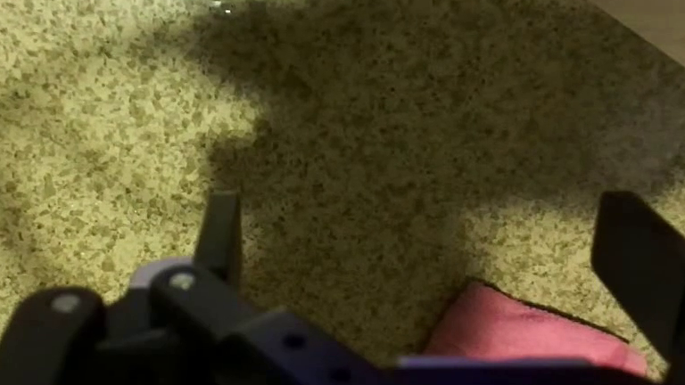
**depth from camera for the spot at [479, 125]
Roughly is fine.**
368 millimeters.

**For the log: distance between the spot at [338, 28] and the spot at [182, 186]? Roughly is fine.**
It's about 121 millimeters.

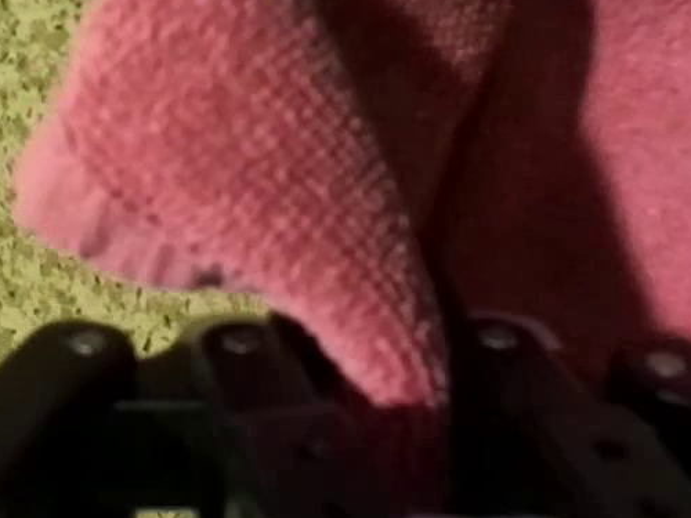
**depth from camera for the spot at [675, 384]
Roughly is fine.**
126 millimeters.

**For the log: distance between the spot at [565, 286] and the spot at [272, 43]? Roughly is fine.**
It's about 90 millimeters.

